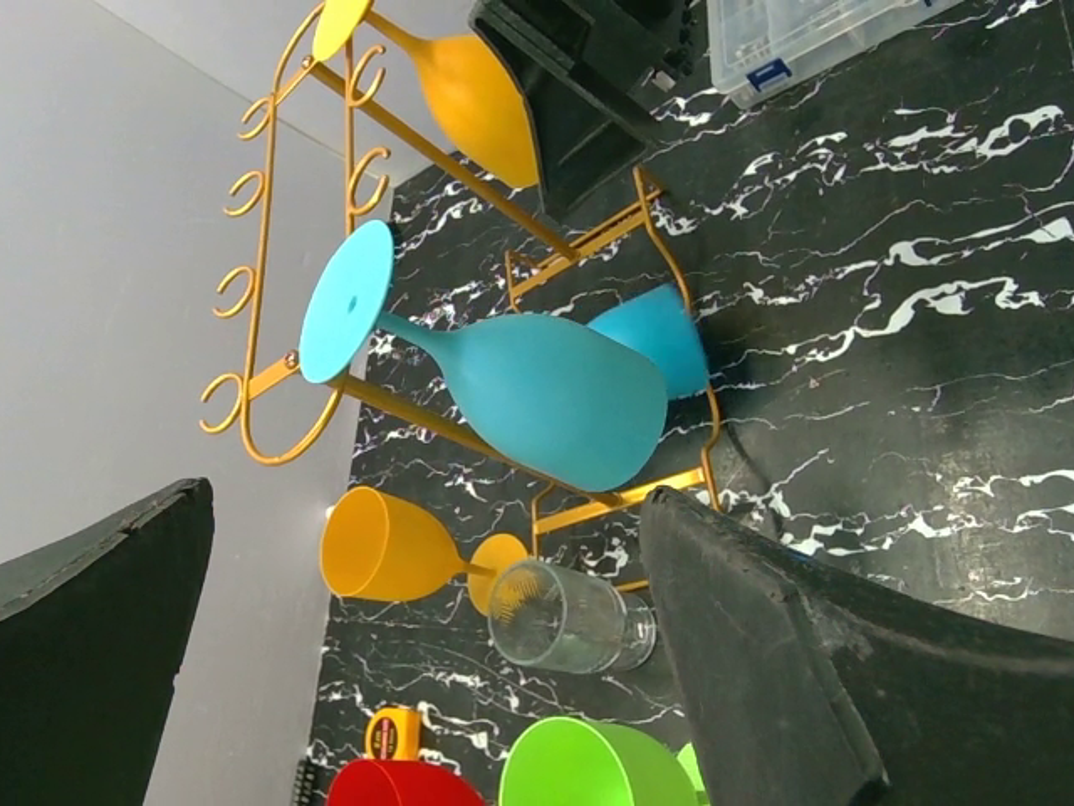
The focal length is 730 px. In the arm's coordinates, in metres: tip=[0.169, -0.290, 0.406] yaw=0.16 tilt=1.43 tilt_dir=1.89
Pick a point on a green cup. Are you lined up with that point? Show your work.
Green cup: pixel (583, 763)
Where the gripper would land if lowered straight down: (948, 676)
Offset right in the image ≈ -0.160 m
Offset up in the image ≈ -0.041 m
Image right, in the arm's axes = (cos(yaw), sin(yaw)) = (cos(0.16), sin(0.16)) = (0.987, 0.159)
Image up, in the arm's axes = (-sin(yaw), cos(yaw)) = (-0.159, 0.987)
Move = offset right × image right + offset up × image up = -0.160 × (0.987, 0.159) + (-0.041) × (-0.159, 0.987) = (-0.151, -0.066) m
Goal = tip + move = (0.169, -0.290) + (-0.151, -0.066) = (0.018, -0.356) m
Distance to move = √((-0.151)² + (-0.066)²) = 0.165 m
Lined up (within 0.02 m)? 0.165 ≥ 0.02, so no
